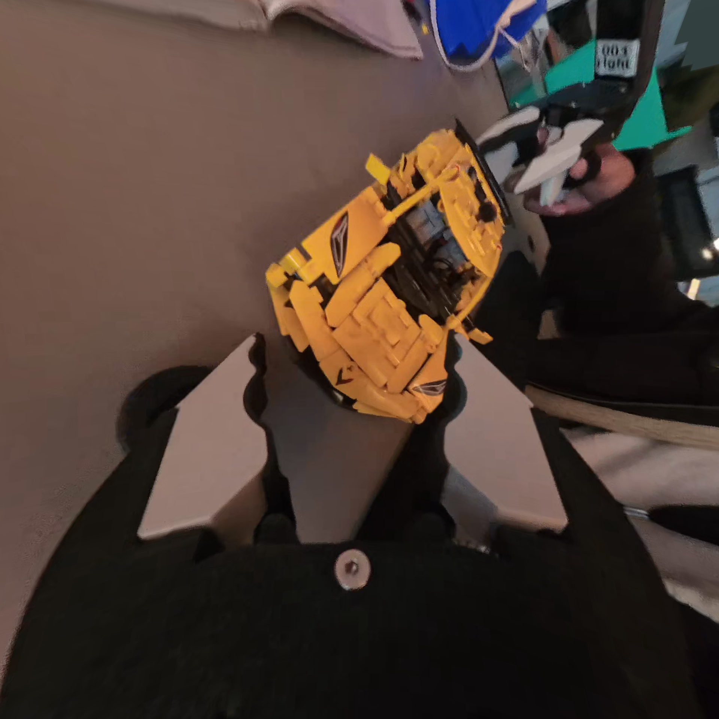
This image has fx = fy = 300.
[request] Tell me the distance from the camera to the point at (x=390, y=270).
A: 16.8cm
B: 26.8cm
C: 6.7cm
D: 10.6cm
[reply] A
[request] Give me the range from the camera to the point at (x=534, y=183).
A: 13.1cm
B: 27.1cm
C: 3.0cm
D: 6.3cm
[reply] B
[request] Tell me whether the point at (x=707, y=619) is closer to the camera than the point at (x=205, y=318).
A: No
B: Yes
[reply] A
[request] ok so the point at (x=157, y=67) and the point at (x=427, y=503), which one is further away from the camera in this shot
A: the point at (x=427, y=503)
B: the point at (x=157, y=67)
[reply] A
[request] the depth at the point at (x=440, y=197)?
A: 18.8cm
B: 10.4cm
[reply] A
